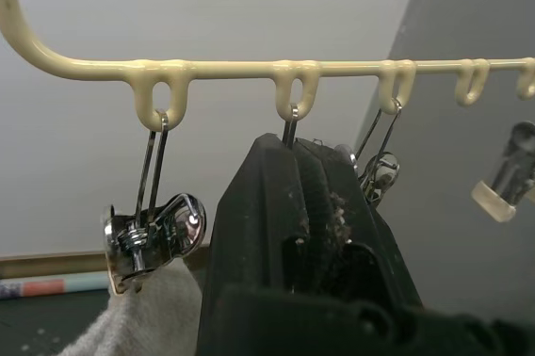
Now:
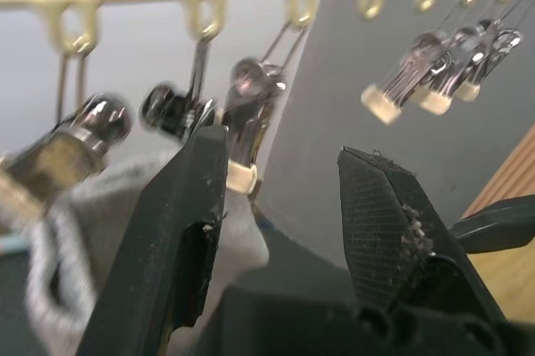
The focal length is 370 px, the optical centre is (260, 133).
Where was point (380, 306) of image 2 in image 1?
on the gripper
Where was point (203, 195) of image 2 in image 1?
on the gripper
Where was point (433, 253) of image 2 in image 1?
on the gripper
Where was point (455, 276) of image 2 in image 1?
on the gripper
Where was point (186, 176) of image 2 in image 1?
on the gripper
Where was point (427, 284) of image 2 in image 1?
on the gripper
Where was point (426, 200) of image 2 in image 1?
on the gripper
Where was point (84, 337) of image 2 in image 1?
on the gripper
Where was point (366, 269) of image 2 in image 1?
on the gripper
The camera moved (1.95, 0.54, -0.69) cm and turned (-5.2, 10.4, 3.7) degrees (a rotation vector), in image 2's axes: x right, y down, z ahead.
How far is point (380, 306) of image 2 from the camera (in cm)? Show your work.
Match in image 1: it moves with the camera, so can't triangulate
Estimated depth ≈ 7.0 cm
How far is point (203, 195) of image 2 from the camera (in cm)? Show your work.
Match in image 1: it moves with the camera, so can't triangulate
Estimated depth ≈ 7.2 cm
